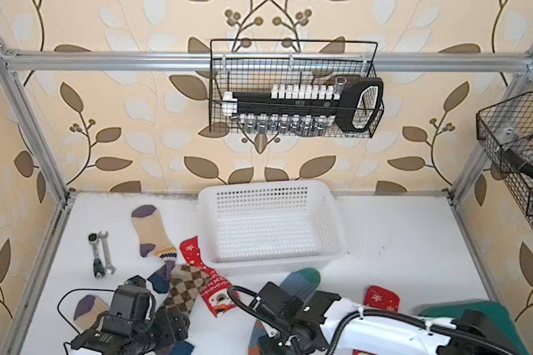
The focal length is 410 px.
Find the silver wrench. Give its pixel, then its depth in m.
(103, 236), 1.130 m
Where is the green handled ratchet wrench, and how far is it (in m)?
(99, 269), 1.049 m
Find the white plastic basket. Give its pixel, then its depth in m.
(244, 228), 1.152 m
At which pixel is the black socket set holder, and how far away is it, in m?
(355, 103), 0.853 m
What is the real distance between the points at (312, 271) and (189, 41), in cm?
60.5
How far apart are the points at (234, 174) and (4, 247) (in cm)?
62.9
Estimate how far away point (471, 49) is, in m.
0.932
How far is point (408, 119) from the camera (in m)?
1.069
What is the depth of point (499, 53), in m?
0.932
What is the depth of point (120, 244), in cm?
110.0
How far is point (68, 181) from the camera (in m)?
1.241
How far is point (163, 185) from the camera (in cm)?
124.2
